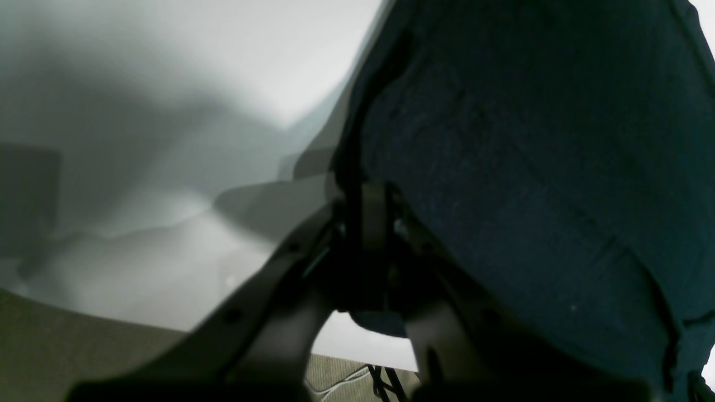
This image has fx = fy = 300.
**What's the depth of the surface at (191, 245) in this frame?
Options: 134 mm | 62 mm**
134 mm

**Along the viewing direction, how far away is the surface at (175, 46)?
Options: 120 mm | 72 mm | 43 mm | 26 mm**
120 mm

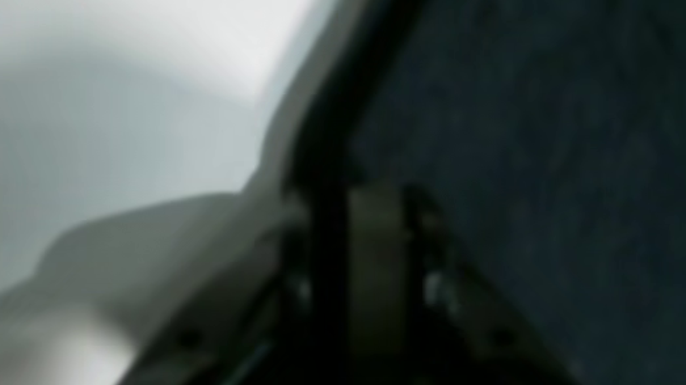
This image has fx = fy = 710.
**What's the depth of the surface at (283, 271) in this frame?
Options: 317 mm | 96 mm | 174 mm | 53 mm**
96 mm

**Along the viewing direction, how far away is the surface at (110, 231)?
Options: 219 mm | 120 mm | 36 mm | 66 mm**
120 mm

